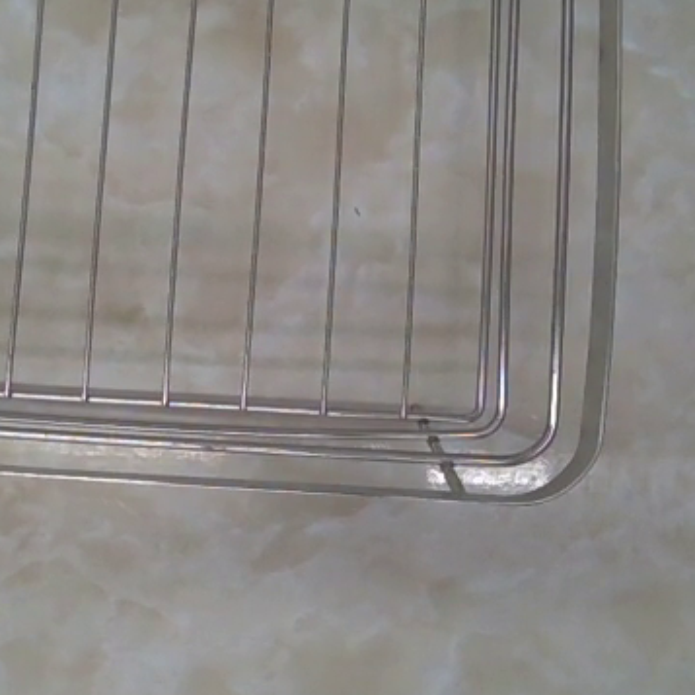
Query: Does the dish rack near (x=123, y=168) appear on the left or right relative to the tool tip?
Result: left
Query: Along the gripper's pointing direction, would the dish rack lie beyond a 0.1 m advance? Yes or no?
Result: yes
